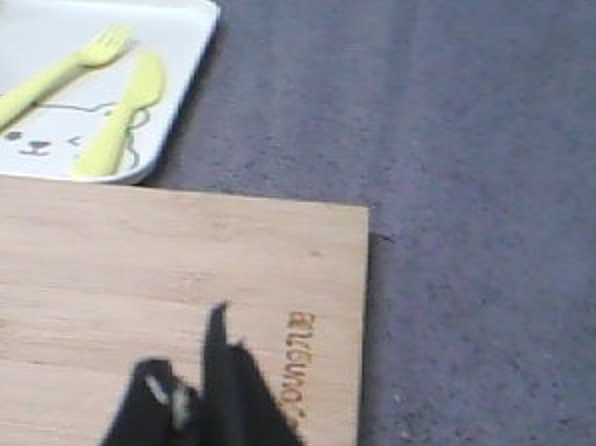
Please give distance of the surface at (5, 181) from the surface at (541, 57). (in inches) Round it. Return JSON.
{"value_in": 14}
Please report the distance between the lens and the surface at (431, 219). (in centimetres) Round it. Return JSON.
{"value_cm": 49}
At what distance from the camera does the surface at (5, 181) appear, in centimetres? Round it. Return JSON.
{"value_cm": 47}
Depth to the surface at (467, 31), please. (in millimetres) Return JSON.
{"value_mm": 693}
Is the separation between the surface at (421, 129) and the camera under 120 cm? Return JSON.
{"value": true}
